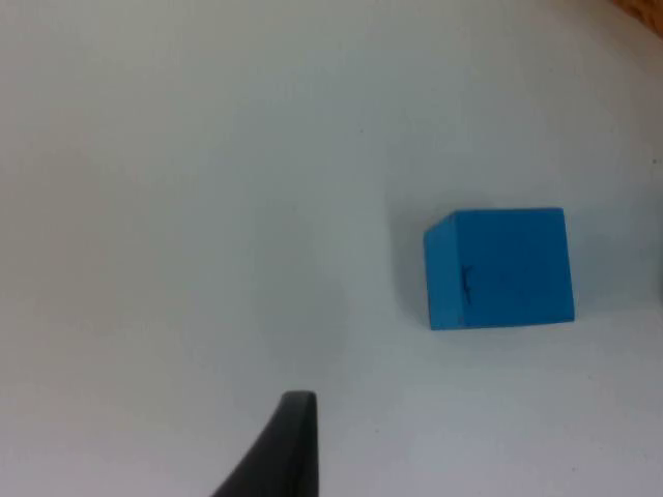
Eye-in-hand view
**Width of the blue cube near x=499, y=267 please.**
About 0.066 meters, judging by the image.

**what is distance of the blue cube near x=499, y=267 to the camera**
Maybe 0.268 meters.

